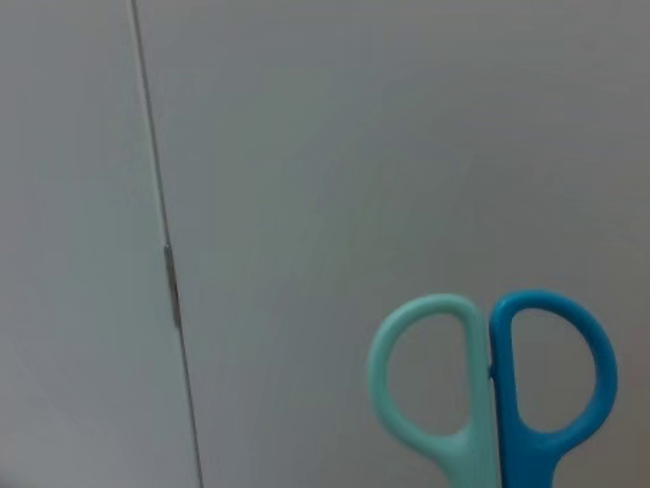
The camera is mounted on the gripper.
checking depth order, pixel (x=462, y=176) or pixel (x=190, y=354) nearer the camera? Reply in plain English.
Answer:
Pixel (x=462, y=176) is closer.
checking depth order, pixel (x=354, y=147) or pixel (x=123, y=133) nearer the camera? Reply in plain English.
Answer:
Pixel (x=354, y=147) is closer.
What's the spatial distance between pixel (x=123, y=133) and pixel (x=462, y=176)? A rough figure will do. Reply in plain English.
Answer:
Best guess: 22 centimeters.
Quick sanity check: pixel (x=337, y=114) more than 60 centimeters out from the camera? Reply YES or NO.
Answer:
NO
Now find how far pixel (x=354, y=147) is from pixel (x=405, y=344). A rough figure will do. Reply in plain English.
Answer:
That's roughly 9 centimeters.
